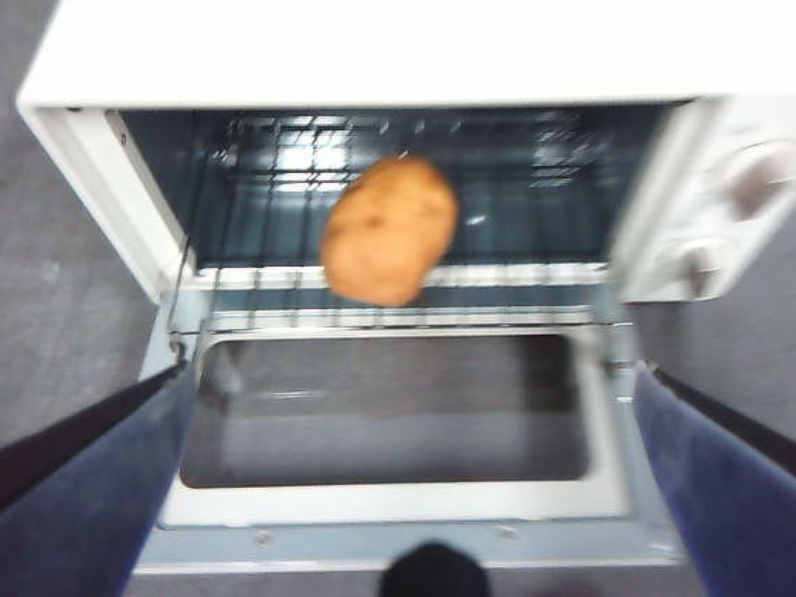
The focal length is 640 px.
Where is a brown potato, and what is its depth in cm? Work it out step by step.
Location: (391, 224)
Edge pixels: (346, 296), (431, 164)
Size in pixels = sqrt((431 - 346)^2 + (296 - 164)^2) = 157 px
Real size: about 8.4 cm
Depth = focal length * real size / size in pixels = 640 * 8.4 / 157 = 34.2 cm
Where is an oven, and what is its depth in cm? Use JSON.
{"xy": [334, 411], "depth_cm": 39.6}
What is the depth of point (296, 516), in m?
0.360
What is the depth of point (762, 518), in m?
0.087
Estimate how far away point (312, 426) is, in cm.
39.1
